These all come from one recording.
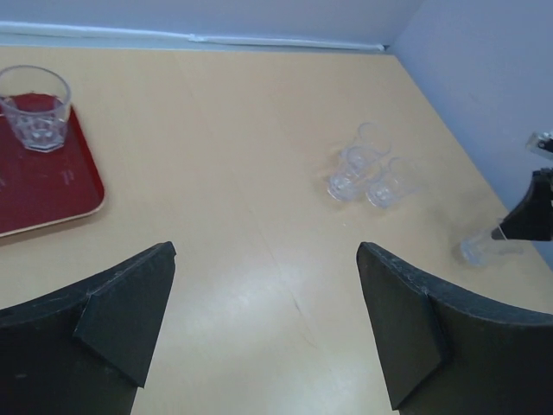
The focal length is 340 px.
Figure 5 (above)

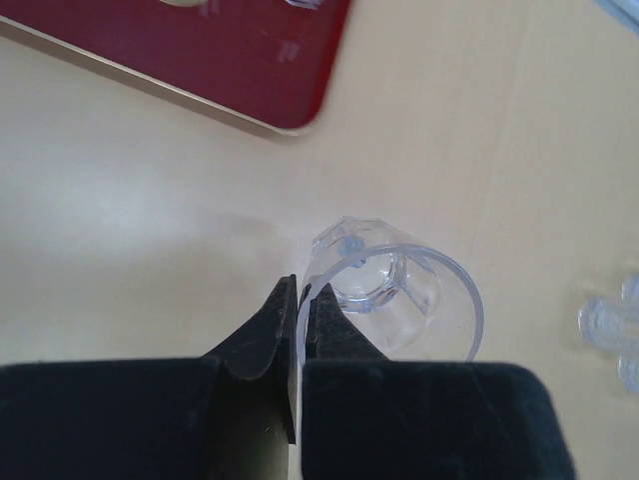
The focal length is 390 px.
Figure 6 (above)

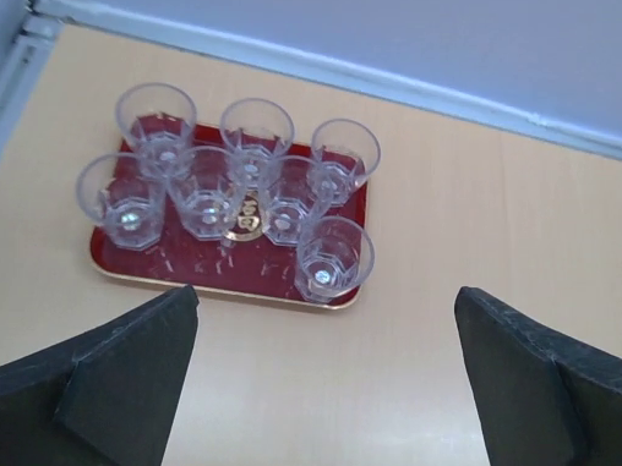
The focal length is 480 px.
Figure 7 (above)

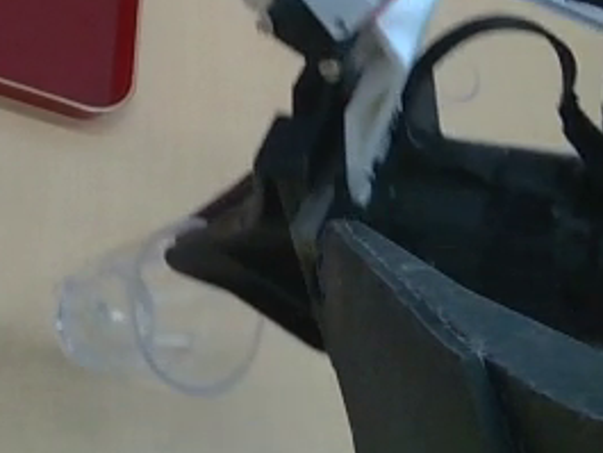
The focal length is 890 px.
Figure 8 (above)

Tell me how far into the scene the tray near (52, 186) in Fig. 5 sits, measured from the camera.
Roughly 36 cm.

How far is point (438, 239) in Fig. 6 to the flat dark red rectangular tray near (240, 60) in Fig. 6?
Roughly 20 cm.

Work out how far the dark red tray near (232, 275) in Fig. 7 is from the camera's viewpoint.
Roughly 43 cm.

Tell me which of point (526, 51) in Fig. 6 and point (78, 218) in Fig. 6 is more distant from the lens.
Point (526, 51) in Fig. 6.

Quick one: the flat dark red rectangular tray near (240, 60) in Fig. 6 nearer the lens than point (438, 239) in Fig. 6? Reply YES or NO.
YES.

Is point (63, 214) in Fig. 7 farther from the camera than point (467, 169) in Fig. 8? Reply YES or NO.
YES.

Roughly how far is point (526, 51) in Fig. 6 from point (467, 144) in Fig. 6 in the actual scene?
Roughly 12 cm.

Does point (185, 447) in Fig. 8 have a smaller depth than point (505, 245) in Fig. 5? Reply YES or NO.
YES.

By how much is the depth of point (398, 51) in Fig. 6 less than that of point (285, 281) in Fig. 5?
12 cm.

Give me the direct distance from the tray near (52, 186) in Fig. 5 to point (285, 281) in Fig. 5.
Roughly 29 cm.

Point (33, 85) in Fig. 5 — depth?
Roughly 36 cm.

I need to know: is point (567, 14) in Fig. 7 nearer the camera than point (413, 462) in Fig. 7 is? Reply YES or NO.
NO.

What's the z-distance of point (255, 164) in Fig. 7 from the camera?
Roughly 47 cm.

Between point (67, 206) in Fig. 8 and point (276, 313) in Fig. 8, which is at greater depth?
Point (67, 206) in Fig. 8.

